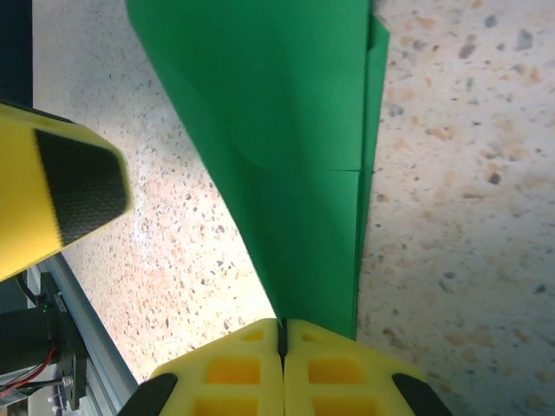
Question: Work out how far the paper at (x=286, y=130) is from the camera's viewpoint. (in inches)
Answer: Approx. 4.2 inches

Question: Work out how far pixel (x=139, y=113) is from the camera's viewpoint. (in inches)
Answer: Approx. 7.9 inches

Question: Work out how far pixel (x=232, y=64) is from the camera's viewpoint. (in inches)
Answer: Approx. 5.0 inches

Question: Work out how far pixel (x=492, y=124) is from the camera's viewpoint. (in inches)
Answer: Approx. 2.6 inches

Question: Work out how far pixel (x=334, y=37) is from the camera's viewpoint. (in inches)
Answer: Approx. 3.6 inches

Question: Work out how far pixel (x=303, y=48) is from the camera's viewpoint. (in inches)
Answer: Approx. 3.9 inches

